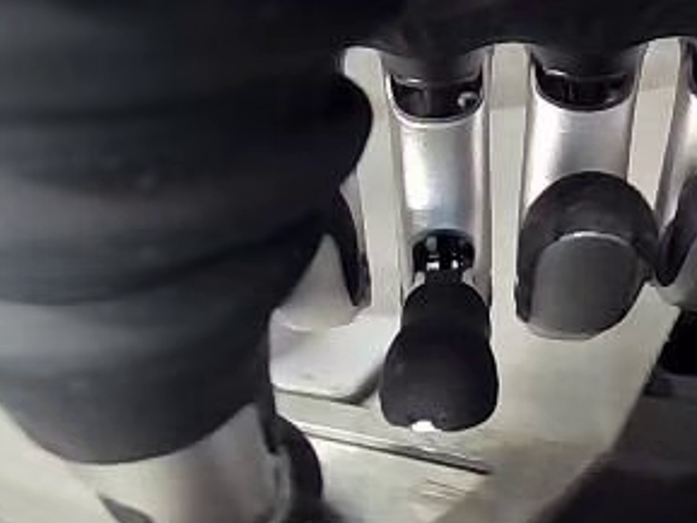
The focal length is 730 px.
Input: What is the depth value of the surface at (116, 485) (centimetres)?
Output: 8.3 centimetres.
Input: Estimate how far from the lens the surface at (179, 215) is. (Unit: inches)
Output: The depth is 2.5 inches.
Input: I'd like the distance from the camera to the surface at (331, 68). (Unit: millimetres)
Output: 70 millimetres from the camera.
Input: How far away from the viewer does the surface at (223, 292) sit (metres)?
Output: 0.071 metres, roughly.
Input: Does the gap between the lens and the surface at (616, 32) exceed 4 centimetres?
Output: yep
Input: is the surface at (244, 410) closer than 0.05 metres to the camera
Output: nope
